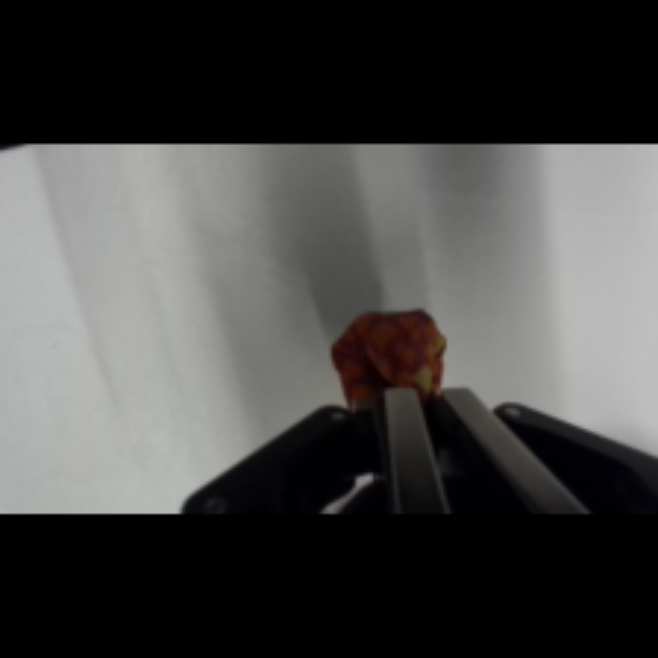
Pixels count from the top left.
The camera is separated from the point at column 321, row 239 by ten inches.
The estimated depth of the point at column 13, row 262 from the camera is nine inches.
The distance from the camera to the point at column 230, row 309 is ten inches.
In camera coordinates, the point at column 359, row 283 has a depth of ten inches.
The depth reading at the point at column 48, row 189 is nine inches.
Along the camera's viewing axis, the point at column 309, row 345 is ten inches out.
